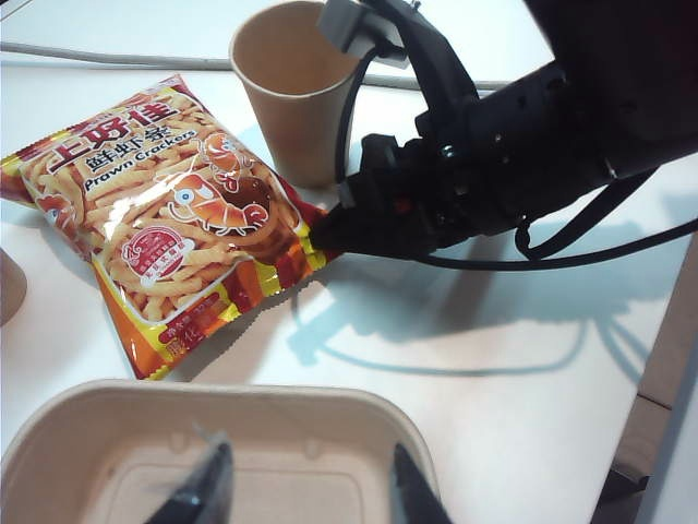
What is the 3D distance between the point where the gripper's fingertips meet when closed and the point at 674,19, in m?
0.134

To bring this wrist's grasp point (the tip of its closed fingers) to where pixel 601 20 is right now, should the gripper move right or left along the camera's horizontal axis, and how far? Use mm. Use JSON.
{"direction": "right", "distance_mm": 73}

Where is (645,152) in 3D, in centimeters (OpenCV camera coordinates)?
(9.9, -3.8, 17.2)

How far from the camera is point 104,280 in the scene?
0.846 ft

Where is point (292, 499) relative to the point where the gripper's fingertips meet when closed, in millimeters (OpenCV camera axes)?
(-24, 81, 155)

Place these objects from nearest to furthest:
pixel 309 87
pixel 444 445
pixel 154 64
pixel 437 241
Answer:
pixel 437 241 → pixel 444 445 → pixel 309 87 → pixel 154 64

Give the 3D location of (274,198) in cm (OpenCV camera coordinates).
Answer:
(-4.7, -3.6, 27.4)

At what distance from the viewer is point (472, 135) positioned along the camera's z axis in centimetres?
20.2

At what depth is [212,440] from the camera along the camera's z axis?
259 millimetres

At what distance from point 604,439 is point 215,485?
24.4 cm

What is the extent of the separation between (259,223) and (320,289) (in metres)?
0.061

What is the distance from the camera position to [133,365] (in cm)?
24.5

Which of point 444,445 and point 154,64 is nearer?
point 444,445

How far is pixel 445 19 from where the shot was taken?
0.420 metres

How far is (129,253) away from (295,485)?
0.145 meters

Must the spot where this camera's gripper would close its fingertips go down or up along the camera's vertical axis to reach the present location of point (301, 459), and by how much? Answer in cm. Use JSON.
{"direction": "down", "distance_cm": 6.3}

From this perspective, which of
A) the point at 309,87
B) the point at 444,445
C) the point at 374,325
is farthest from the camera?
the point at 309,87

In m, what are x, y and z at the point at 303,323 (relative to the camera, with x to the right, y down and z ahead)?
(-0.032, 0.036, 0.293)

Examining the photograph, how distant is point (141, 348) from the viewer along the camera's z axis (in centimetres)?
24.4

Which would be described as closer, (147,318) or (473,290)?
(147,318)

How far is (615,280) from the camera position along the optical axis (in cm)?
31.0

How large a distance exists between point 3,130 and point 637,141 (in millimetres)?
403

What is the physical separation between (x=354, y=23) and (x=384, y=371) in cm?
17.8

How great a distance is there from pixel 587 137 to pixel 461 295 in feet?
0.451

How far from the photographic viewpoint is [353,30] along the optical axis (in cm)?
21.5

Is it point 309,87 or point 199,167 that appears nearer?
point 199,167

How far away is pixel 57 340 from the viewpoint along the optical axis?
0.941ft
